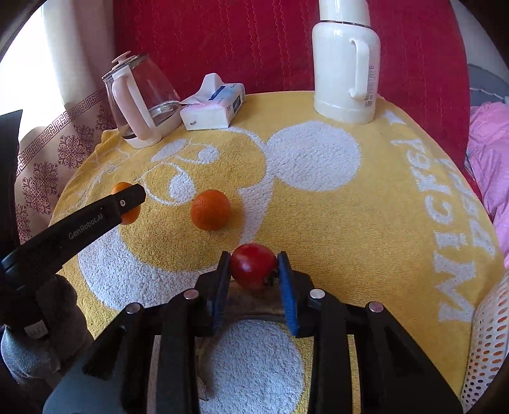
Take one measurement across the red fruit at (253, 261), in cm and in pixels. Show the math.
True span ~ 3.0 cm
Opposite edges: (253, 242), (253, 291)
Span in pixels = 291 - 242 = 49 px
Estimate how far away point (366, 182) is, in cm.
19.7
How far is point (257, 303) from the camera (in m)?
0.119
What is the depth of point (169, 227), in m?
0.203
